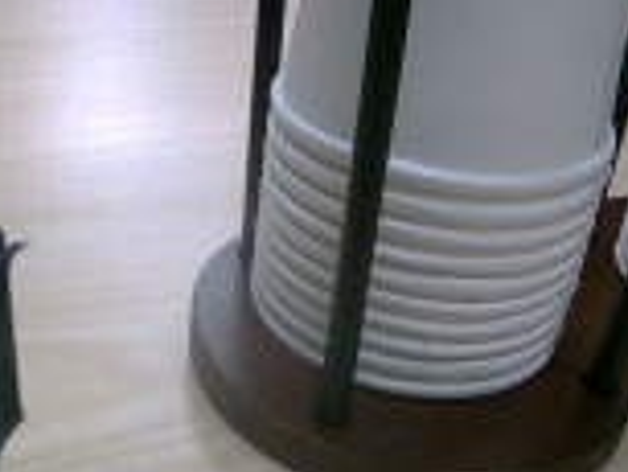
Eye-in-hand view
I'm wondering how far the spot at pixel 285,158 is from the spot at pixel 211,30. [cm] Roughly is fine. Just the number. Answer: 28
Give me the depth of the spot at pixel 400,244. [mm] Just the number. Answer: 178
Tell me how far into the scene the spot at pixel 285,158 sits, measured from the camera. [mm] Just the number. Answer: 190
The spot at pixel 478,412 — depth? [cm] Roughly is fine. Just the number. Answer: 20
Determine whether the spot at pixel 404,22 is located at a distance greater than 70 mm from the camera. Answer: Yes.
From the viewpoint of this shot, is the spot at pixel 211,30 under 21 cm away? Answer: No.
